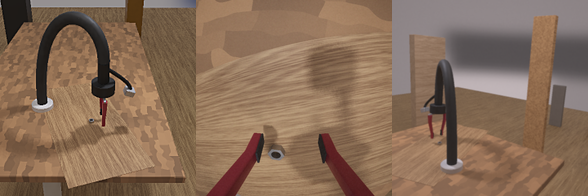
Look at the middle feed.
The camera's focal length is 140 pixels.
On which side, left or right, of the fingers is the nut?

left

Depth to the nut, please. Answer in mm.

173 mm

